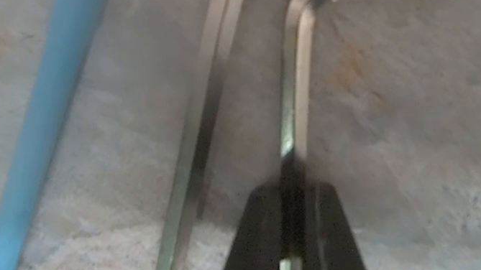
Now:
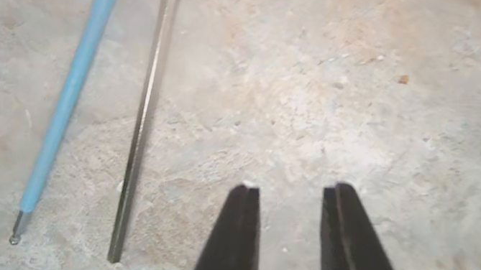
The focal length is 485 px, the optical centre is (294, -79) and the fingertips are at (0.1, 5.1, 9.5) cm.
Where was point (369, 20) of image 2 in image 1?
out of view
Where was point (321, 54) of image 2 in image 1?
out of view
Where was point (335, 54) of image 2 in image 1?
out of view
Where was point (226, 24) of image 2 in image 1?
[344, 49]
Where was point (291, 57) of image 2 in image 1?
[476, 108]
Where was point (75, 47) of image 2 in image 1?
[24, 107]
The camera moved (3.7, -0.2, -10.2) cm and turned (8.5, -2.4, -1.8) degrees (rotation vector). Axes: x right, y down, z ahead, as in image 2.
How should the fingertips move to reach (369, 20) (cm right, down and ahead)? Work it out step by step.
Match in image 1: out of view, so can't triangulate
Depth by eye ≈ 17.9 cm
Right of the camera ≈ 2.8 cm
Down from the camera ≈ 3.4 cm
Offset = (right, down, depth) − fingertips = (2.8, 3.4, 17.9) − (0.1, 5.1, 9.5) = (2.7, -1.7, 8.4) cm
Between the fingers? no
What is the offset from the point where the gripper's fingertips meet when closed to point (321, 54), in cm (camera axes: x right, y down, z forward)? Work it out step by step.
Match in image 1: out of view, so can't triangulate
Depth by eye ≈ 18.2 cm
Right of the camera ≈ 1.0 cm
Down from the camera ≈ 4.6 cm
Offset = (right, down, depth) − fingertips = (1.0, 4.6, 18.2) − (0.1, 5.1, 9.5) = (0.9, -0.5, 8.7) cm
Between the fingers? no
